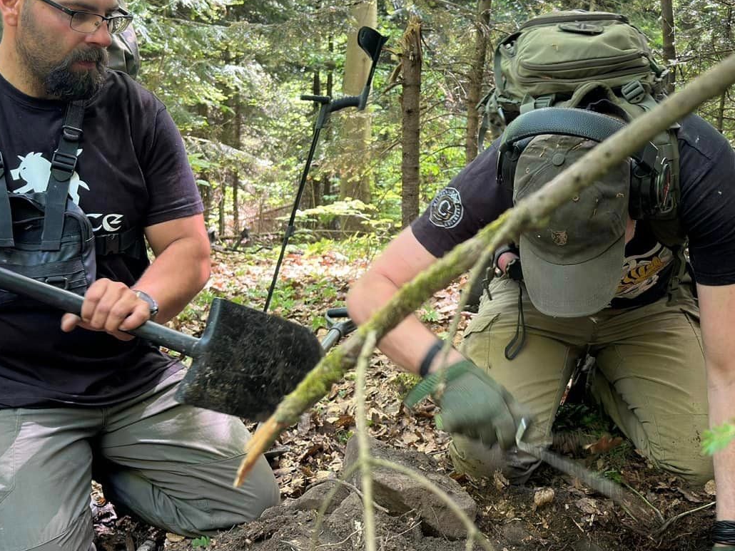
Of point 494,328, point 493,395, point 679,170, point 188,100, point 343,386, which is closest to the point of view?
point 493,395

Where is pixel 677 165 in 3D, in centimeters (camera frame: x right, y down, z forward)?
(102, -36, 288)

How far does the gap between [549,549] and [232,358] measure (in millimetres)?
1425

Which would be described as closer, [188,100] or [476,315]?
[476,315]

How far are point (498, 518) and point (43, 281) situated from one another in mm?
1955

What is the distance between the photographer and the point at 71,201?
3.41 metres

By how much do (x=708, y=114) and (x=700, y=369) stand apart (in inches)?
163

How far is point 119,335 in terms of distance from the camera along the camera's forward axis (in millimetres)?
3205

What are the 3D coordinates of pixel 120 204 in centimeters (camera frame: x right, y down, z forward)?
(-98, -29, 356)

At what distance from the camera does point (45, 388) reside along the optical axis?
3.46m

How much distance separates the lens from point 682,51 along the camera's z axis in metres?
7.52

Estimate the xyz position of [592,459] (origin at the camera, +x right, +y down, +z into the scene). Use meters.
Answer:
(1.01, 0.82, 3.94)

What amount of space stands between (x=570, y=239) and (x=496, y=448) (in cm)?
72

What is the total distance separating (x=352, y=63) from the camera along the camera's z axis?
12.6 meters

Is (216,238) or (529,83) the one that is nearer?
(529,83)

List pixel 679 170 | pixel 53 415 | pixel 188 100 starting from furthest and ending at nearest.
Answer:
pixel 188 100, pixel 53 415, pixel 679 170

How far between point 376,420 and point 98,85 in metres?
2.15

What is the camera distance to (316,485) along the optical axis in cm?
362

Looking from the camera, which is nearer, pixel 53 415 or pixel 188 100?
pixel 53 415

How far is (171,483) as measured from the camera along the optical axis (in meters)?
3.64

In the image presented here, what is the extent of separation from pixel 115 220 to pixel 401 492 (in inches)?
61.0

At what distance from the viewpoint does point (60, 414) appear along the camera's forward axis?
349 centimetres

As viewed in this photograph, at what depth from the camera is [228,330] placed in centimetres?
316
